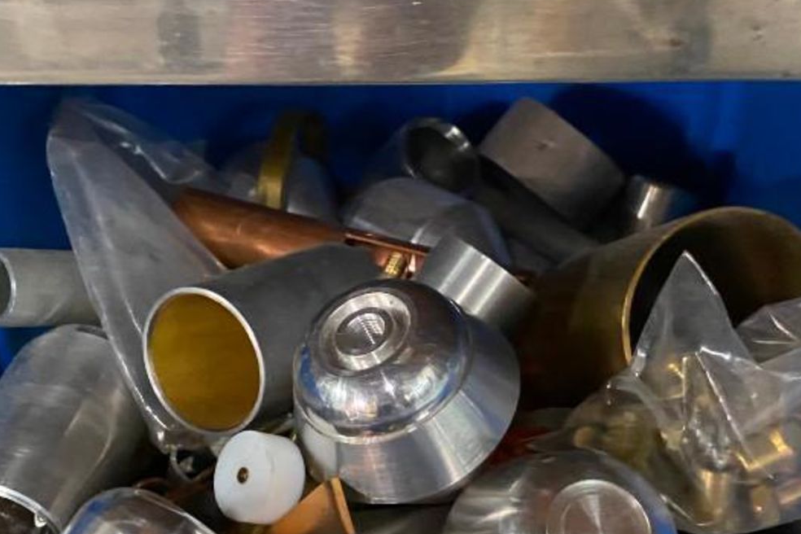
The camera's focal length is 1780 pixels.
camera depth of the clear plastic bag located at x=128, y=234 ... 68.2 cm
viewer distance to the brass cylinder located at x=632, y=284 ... 65.6 cm
